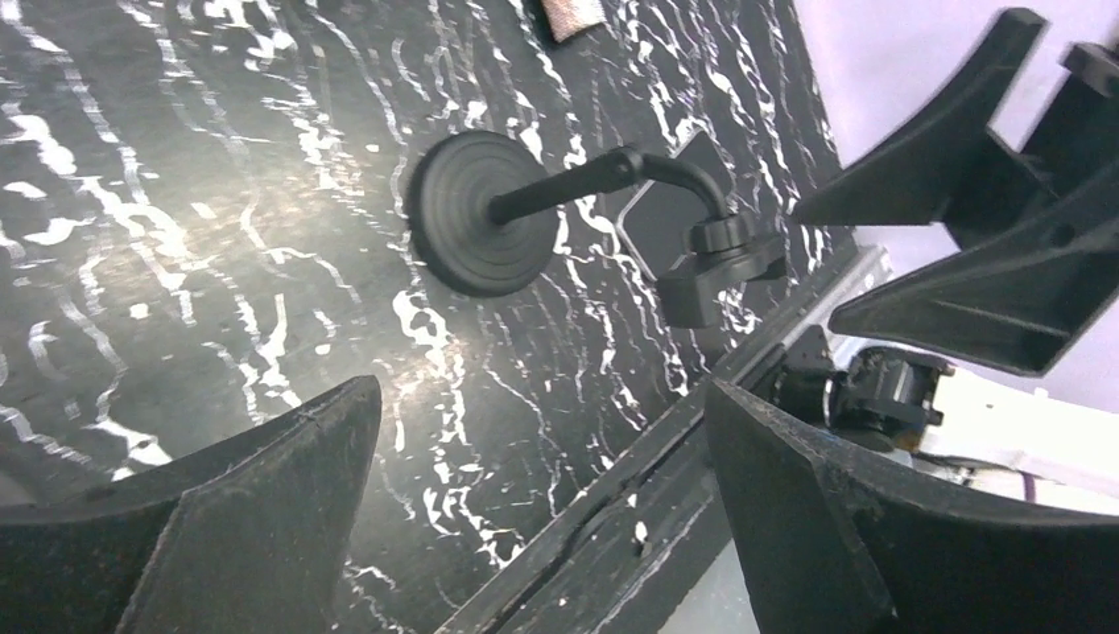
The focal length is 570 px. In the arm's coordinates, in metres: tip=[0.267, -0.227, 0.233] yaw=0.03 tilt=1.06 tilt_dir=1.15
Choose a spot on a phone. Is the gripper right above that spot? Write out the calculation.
Phone: pixel (663, 211)
Going straight down, the gripper lands at: (306, 358)
Offset right in the picture: about 0.293 m
Offset up in the picture: about 0.122 m
Picture right, in the arm's axes = (cos(yaw), sin(yaw)) = (cos(0.03), sin(0.03)) = (1.000, 0.030)
Picture up, in the arm's axes = (-sin(yaw), cos(yaw)) = (-0.030, 1.000)
Move = offset right * picture right + offset up * picture up = 0.293 * (1.000, 0.030) + 0.122 * (-0.030, 1.000) = (0.289, 0.131) m
New position = tip + move = (0.267, -0.227) + (0.289, 0.131) = (0.556, -0.096) m
Distance to move = sqrt(0.289^2 + 0.131^2) = 0.317 m
Lined up (within 0.02 m)? 0.317 >= 0.02, so no
